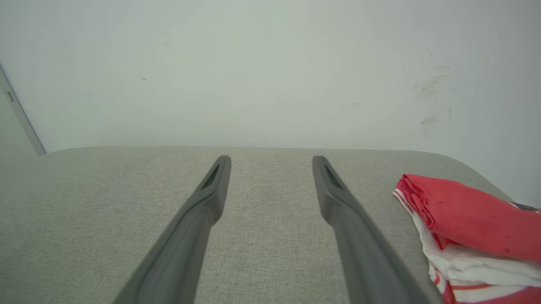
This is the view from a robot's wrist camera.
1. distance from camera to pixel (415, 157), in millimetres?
approx. 427 mm
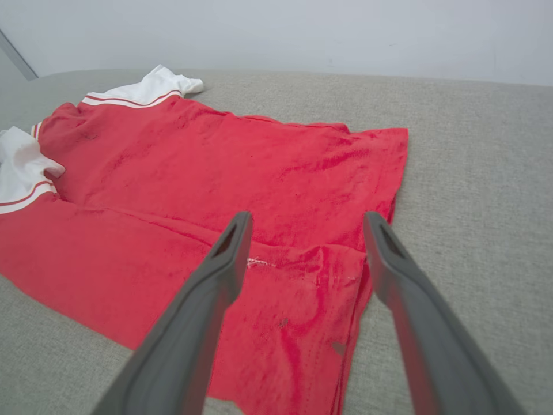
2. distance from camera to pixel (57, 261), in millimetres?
approx. 236 mm
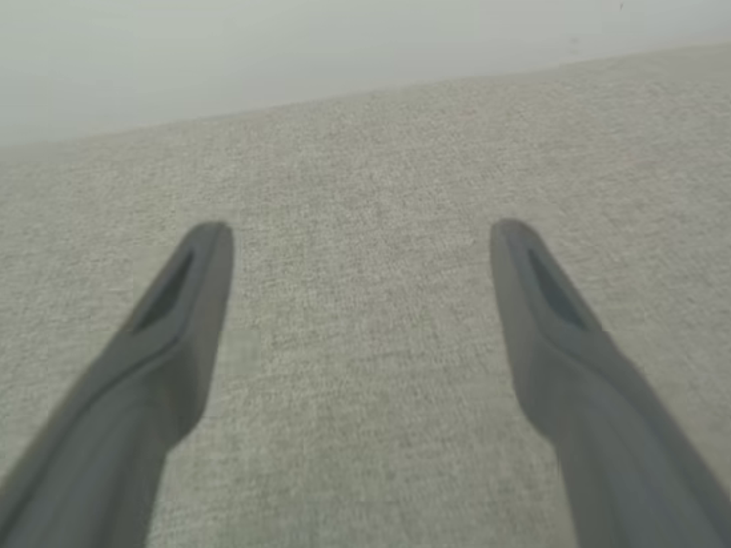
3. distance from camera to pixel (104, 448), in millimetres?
approx. 70 mm
